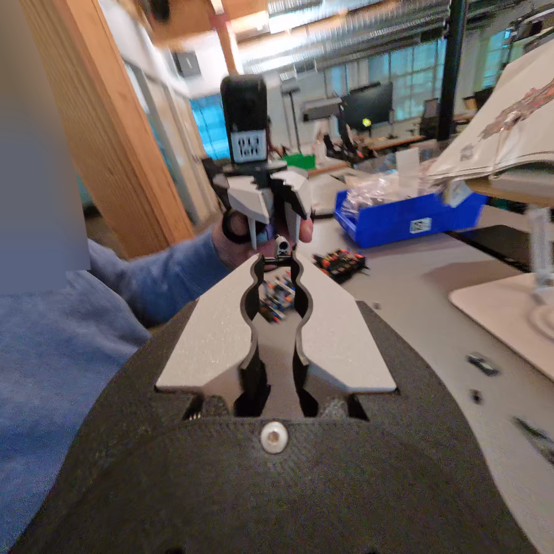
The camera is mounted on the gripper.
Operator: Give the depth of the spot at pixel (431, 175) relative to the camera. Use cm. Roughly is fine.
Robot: Somewhere near 39 cm.
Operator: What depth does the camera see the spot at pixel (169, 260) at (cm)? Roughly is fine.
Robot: It's about 36 cm away.
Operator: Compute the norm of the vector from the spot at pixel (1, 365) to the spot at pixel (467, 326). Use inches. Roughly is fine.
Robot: roughly 19 in
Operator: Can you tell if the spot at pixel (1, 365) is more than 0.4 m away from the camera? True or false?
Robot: False.
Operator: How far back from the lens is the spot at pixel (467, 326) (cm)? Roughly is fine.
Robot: The camera is 31 cm from the spot at pixel (467, 326).
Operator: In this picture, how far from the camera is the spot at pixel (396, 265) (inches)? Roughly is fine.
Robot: Depth: 19 in.
